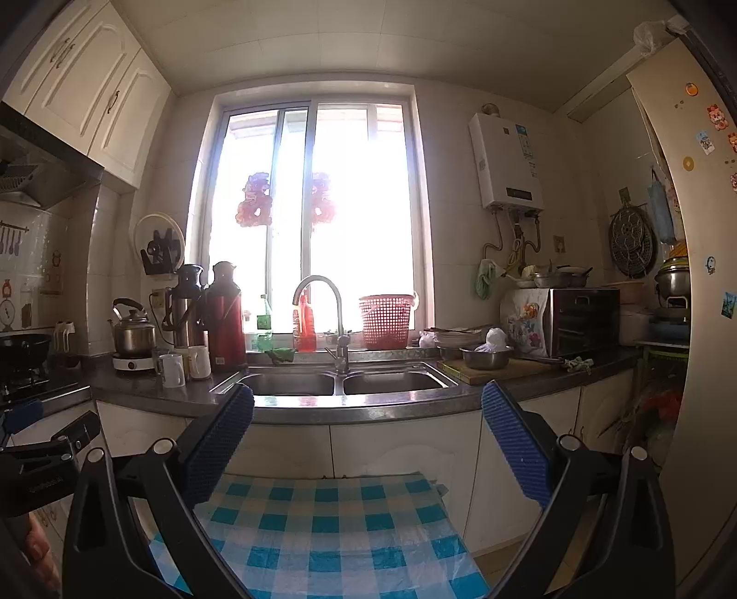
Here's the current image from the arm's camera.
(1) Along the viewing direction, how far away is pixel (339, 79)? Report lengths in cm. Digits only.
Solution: 121
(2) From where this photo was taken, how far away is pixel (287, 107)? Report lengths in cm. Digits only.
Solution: 132
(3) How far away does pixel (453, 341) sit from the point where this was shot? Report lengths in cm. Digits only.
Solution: 104
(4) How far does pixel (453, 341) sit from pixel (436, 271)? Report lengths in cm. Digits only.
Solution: 35
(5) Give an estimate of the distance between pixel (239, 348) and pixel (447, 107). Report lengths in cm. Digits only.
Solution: 160
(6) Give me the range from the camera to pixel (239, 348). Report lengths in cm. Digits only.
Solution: 102
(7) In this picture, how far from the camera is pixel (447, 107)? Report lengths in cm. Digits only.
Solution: 126
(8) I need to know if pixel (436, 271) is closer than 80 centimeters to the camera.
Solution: No.
